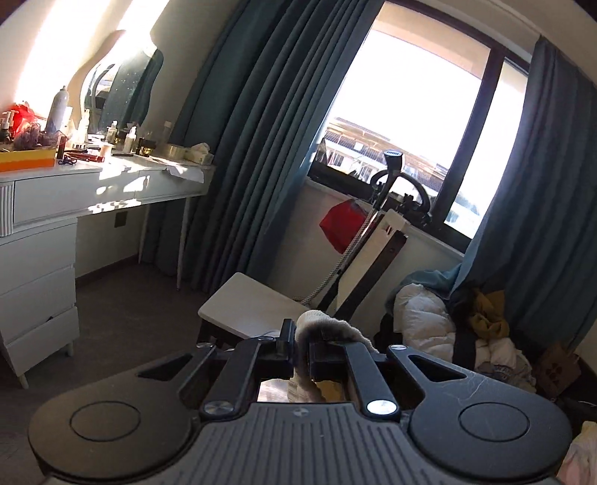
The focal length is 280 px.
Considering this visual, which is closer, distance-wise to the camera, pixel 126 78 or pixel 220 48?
pixel 126 78

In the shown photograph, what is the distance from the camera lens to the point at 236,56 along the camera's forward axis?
4.239ft

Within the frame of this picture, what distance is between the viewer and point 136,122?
105.5 cm

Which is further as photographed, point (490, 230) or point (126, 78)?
point (490, 230)

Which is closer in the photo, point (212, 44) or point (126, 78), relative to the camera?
point (126, 78)

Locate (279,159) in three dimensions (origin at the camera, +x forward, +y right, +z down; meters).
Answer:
(1.403, -0.127, -0.533)

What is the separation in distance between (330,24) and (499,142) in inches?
47.87

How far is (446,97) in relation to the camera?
1.312 meters

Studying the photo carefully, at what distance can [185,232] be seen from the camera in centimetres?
153.8

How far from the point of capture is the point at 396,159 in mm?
1046

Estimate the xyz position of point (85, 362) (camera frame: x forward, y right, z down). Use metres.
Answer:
(0.856, -0.943, 0.442)

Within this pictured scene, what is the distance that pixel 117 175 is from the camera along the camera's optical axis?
78.2cm

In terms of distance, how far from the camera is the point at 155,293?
58.74 inches

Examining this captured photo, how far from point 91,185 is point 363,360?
96.8 cm

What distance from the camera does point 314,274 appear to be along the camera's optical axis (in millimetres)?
1600

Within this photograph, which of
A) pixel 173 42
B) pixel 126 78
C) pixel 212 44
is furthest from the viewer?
pixel 212 44

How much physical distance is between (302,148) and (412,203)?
651mm

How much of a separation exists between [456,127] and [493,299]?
3.367ft

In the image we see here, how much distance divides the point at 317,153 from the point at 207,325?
1.114 metres

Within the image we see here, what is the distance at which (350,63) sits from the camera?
1.199 meters

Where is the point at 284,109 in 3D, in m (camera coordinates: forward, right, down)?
(1.321, -0.100, -0.804)

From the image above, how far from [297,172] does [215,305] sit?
2.681 ft

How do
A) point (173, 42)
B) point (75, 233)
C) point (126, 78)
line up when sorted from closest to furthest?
point (75, 233) < point (126, 78) < point (173, 42)
